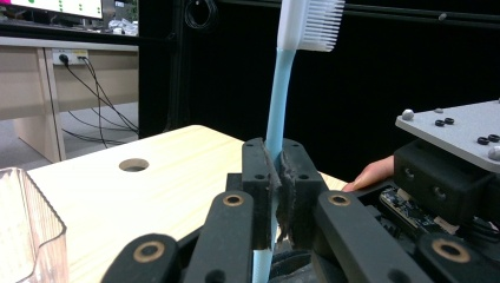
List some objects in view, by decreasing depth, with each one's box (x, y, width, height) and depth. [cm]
1. white power outlet: [52, 48, 36, 17], 131.4 cm
2. office desk: [0, 37, 138, 126], 127.7 cm
3. office desk: [28, 125, 215, 157], 41.4 cm
4. clear plastic container: [0, 167, 68, 116], 21.8 cm

